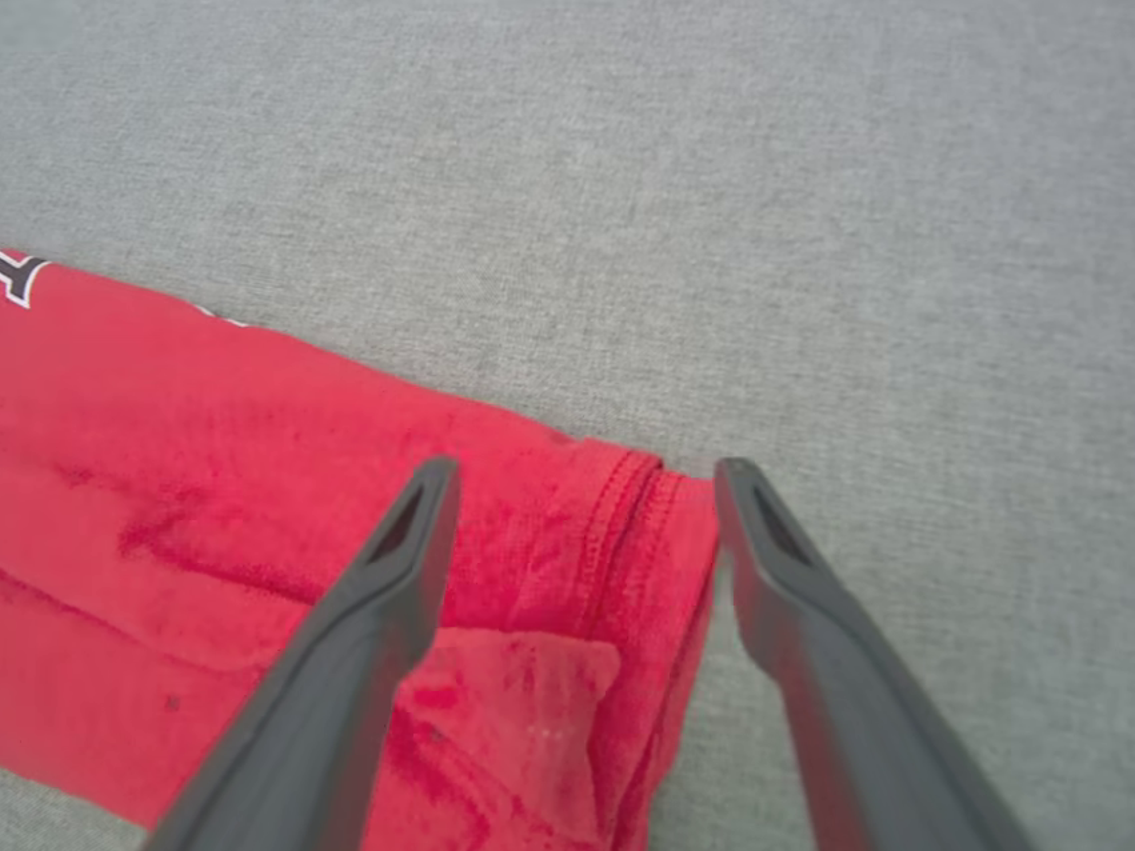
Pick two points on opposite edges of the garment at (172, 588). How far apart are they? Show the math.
True size ≈ 13.5 cm
Edge pixels: (100, 803), (259, 330)
Apparent size = √((259 - 100)² + (803 - 330)²) = 499 px
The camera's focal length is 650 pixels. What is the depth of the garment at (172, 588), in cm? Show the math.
Depth = focal length × true size / apparent size = 650 × 13.5 / 499 = 17.6 cm
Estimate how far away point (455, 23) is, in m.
0.247
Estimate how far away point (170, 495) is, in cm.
18.4
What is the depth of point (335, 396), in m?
0.184
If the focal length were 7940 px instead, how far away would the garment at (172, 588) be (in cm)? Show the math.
Depth = focal length × true size / apparent size = 7940 × 13.5 / 499 = 214.8 cm
